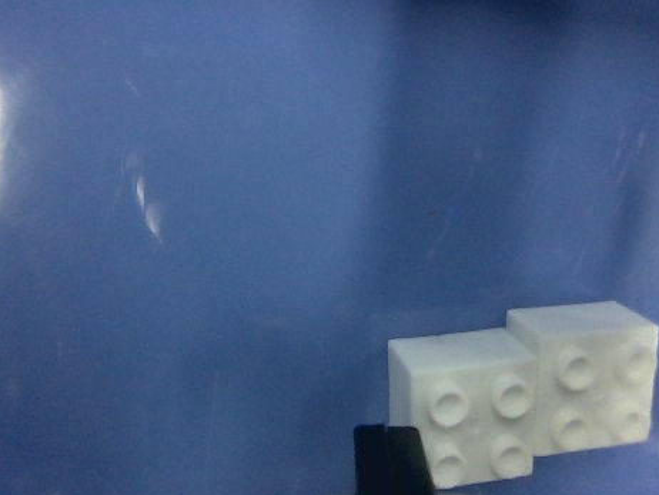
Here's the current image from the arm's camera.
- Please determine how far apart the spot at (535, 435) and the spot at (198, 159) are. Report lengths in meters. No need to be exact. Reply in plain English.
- From the spot at (535, 435) to the spot at (198, 159) it is 0.10 meters.
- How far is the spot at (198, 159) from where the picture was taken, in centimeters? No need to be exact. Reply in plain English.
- Along the camera's viewing axis, the spot at (198, 159) is 15 centimeters out.
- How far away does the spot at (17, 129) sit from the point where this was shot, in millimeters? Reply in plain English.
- The spot at (17, 129) appears at a camera distance of 139 millimeters.
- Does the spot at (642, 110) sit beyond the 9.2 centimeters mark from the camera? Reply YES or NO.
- YES
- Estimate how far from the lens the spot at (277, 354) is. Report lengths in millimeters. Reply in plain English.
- The spot at (277, 354) is at a depth of 164 millimeters.
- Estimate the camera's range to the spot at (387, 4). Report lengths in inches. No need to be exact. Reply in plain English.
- The distance between the lens and the spot at (387, 4) is 6 inches.
